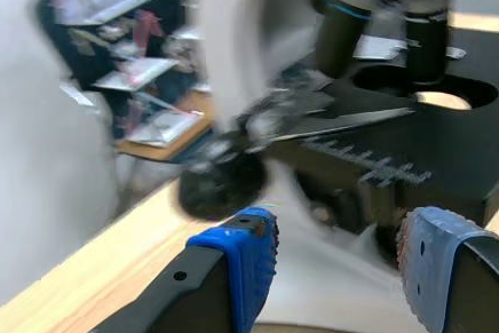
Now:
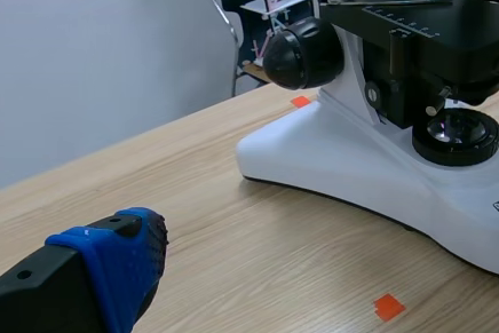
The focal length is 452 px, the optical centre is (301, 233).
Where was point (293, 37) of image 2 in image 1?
[208, 164]
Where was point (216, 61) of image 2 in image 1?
[85, 145]
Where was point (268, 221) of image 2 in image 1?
out of view
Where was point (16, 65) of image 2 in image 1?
out of view
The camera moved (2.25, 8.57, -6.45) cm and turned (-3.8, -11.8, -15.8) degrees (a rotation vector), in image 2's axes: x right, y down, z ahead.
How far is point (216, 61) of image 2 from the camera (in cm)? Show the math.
In image 1: (85, 145)
Lens distortion: small
With the camera's turn undone = (85, 145) rotated by (3.8, 11.8, 15.8) degrees = (220, 80)
Shift in y = 80 - 61 = 19 px
Pixels from centre = 80 - 233 = -153 px
Depth = (focal length · move down - pixels from centre · move ahead) / shift = (452 · 8.57 - (-153) · (-6.45)) / 19 = (3873.64 - 986.85) / 19 = 2886.79 / 19 = 151.9 cm
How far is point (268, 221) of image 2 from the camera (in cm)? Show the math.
In image 1: out of view, so can't triangulate
Depth ≈ 41.9 cm
